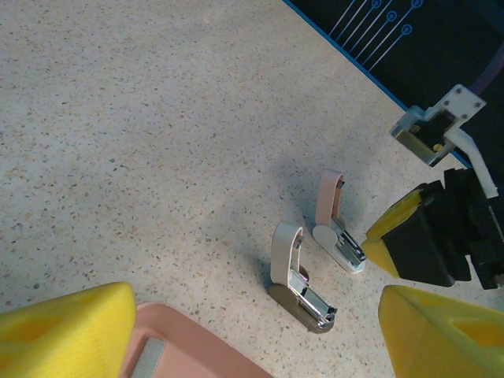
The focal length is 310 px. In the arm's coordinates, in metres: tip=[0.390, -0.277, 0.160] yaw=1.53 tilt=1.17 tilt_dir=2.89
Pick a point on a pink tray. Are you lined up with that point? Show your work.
Pink tray: pixel (194, 353)
Going straight down, the gripper lands at: (160, 360)
Offset right in the image ≈ 0.021 m
Offset up in the image ≈ 0.006 m
Image right, in the arm's axes = (cos(yaw), sin(yaw)) = (cos(1.53), sin(1.53)) = (0.041, 0.999)
Image up, in the arm's axes = (-sin(yaw), cos(yaw)) = (-0.999, 0.041)
Move = offset right · image right + offset up · image up = 0.021 · (0.041, 0.999) + 0.006 · (-0.999, 0.041) = (-0.005, 0.021) m
Target = tip + move = (0.390, -0.277) + (-0.005, 0.021) = (0.385, -0.256) m
Length of the move = √((-0.005)² + 0.021²) = 0.022 m
Lined up (within 0.02 m)? 0.022 ≥ 0.02, so no
